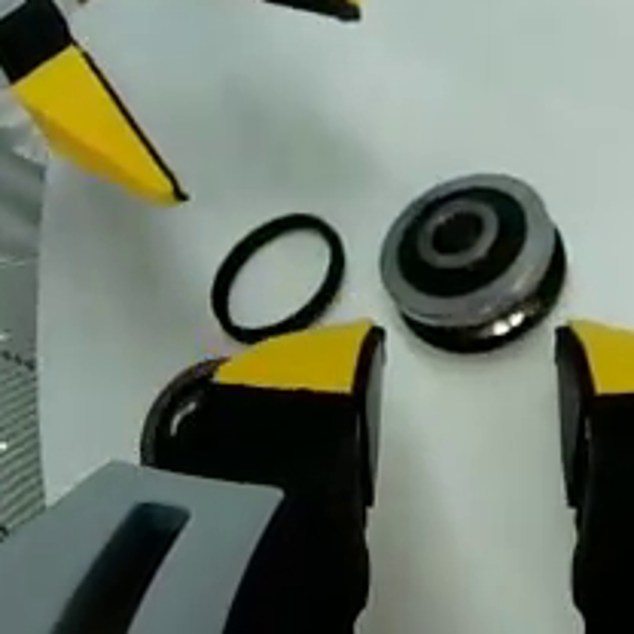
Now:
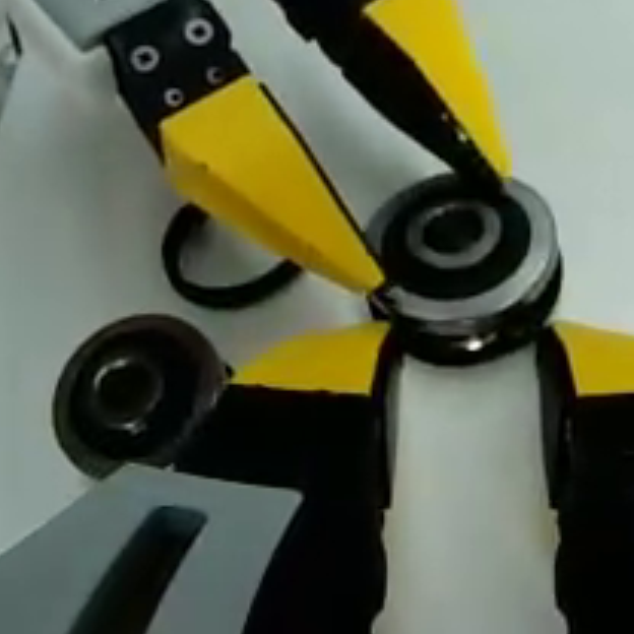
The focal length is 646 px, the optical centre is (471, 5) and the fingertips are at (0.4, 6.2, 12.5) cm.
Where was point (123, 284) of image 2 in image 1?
[183, 340]
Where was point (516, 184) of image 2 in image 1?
[509, 179]
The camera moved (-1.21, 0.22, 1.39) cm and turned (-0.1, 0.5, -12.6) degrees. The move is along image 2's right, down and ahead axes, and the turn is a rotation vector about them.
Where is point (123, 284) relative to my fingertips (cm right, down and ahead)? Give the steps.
Match in image 1: (183, 340)
Lens distortion: large, but it mostly cancels out here
Without the rotation = (183, 340) rotated by (0.1, -0.5, 12.6) degrees = (110, 268)
Disparity in y = 268 - 284 = -16 px
Pixels from centre = 268 - 5 = 263 px
Depth = (focal length × move down - pixels from centre × move ahead) / disparity = (646 × 0.22 - 263 × 1.39) / (-16) = (142.12 - 365.57) / (-16) = -223.45 / (-16) = 14.0 cm
Right of the camera ≈ -9.1 cm
Down from the camera ≈ 7.3 cm
From the fingertips = (right, down, depth) - fingertips = (-9.1, 7.3, 14.0) - (0.4, 6.2, 12.5) = (-9.5, 1.1, 1.5) cm
Would the fingertips close on that exact spot? no
